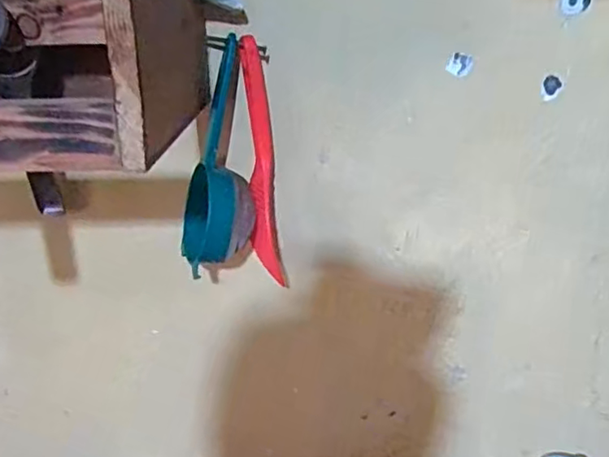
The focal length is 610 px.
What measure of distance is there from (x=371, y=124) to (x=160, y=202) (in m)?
0.200

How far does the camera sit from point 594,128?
51.5cm

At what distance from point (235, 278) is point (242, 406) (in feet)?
0.488

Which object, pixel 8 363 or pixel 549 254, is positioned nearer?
pixel 549 254

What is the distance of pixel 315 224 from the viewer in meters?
0.545

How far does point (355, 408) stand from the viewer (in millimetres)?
636

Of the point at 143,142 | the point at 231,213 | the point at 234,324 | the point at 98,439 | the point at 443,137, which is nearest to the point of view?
the point at 143,142

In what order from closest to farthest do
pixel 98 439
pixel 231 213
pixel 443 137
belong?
pixel 231 213
pixel 443 137
pixel 98 439

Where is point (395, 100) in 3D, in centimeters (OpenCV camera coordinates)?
(7.5, -10.5, 50.2)

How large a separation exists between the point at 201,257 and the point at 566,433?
44.7cm

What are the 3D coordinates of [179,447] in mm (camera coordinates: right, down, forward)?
(-135, 235, 649)

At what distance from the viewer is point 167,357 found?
61.0cm

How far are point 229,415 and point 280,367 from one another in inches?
3.29

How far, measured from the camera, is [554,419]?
25.46 inches

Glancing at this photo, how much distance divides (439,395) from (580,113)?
302 millimetres

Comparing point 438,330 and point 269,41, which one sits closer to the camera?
point 269,41

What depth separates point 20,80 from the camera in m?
0.431

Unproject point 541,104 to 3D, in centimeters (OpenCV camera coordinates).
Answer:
(19.3, -10.1, 50.5)

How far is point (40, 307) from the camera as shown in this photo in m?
0.602

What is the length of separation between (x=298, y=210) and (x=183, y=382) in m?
0.224

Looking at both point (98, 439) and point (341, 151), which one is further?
point (98, 439)

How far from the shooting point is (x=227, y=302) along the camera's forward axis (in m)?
0.578

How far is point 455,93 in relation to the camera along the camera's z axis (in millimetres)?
500
